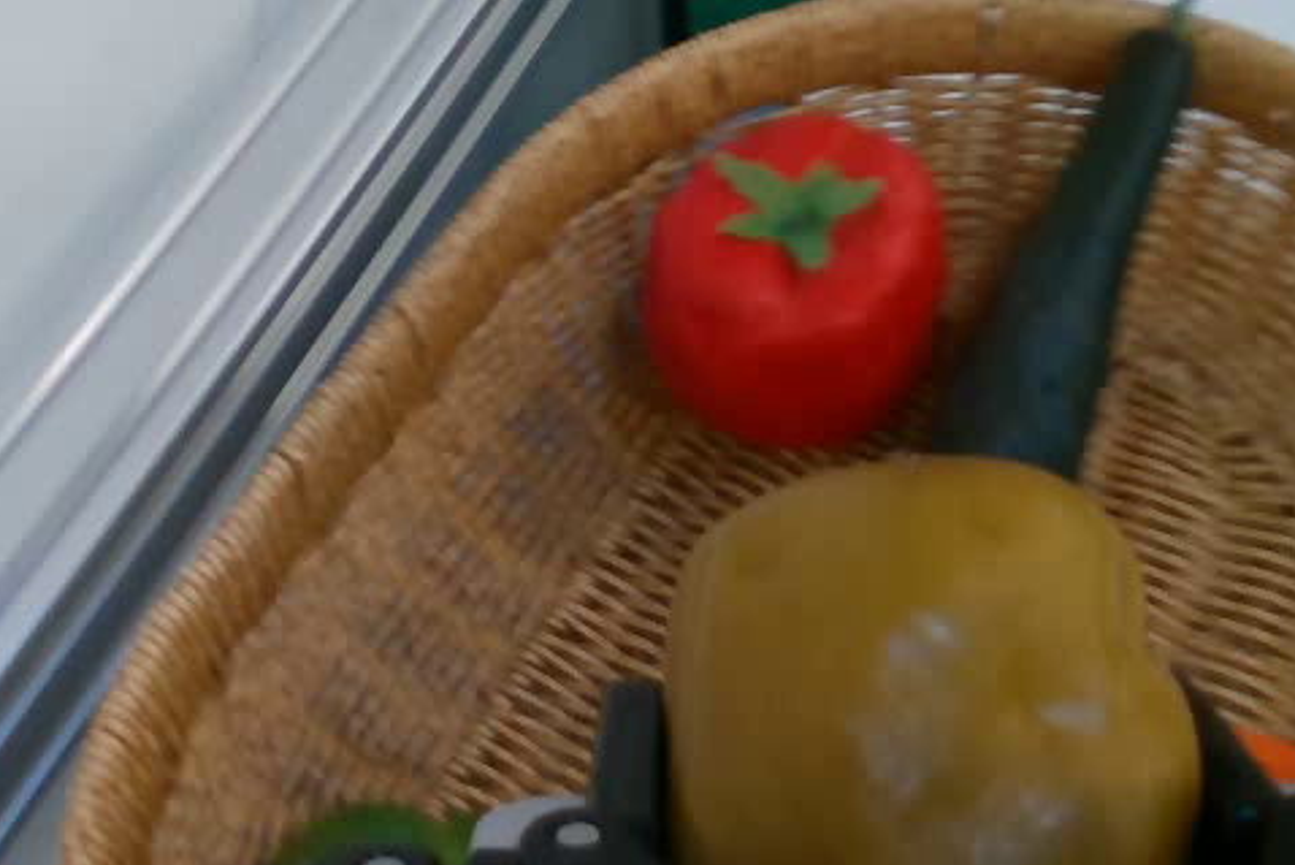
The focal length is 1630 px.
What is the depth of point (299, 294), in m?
0.51
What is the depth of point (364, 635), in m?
0.36
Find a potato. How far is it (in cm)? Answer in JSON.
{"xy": [911, 744], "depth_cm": 14.7}
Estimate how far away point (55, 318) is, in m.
0.50
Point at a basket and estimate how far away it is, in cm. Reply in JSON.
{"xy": [345, 527], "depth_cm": 35.7}
